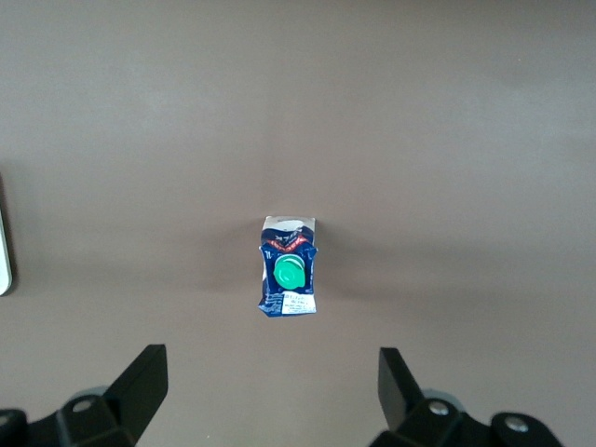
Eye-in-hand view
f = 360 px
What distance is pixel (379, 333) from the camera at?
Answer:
583 mm.
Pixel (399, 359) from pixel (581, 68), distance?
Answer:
587 mm.
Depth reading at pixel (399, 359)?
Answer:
135 mm.
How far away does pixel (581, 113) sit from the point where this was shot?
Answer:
518 mm.
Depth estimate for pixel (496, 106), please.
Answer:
518 mm.
